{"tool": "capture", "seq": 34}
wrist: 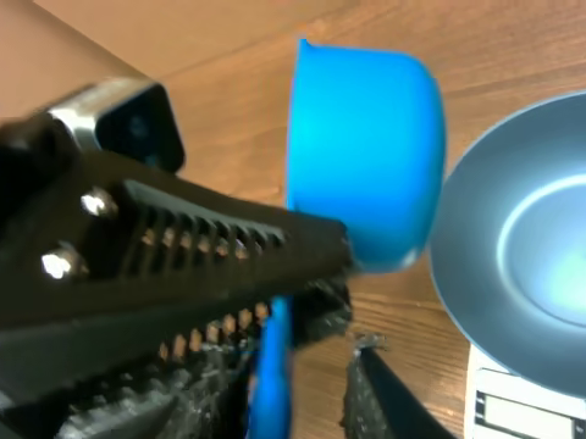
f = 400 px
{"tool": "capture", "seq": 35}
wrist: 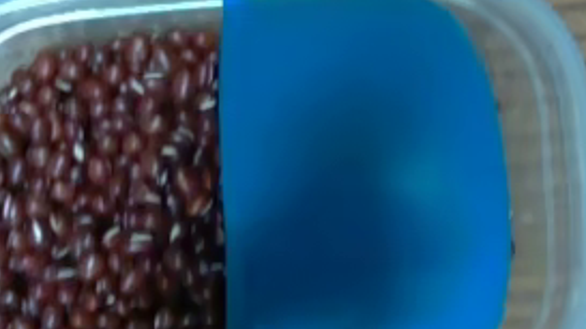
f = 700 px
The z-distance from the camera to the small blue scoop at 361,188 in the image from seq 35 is 13.4 centimetres.
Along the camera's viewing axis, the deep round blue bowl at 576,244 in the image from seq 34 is 26.1 centimetres out.
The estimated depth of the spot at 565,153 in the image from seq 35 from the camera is 16.3 centimetres.
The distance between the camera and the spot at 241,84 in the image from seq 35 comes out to 13.7 centimetres.
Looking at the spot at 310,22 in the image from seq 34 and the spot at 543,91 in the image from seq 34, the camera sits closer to the spot at 543,91 in the image from seq 34.
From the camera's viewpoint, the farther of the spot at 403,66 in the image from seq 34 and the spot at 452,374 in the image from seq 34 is the spot at 452,374 in the image from seq 34.
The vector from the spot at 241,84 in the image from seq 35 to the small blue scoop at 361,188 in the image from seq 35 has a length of 3.1 centimetres.
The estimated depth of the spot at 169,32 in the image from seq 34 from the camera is 64.5 centimetres.
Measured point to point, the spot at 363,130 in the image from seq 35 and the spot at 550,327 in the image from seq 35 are 7.3 centimetres apart.
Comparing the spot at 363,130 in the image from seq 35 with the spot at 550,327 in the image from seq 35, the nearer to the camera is the spot at 363,130 in the image from seq 35.
